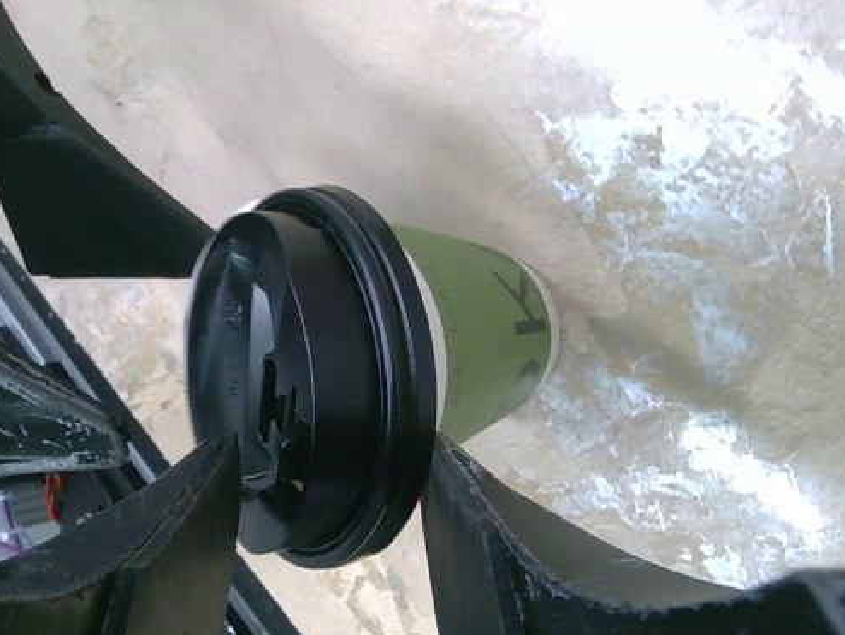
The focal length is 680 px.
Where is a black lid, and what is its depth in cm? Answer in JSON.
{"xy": [310, 355], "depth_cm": 13.3}
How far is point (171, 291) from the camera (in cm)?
39.2
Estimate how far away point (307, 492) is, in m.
0.138
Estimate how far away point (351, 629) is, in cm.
32.7
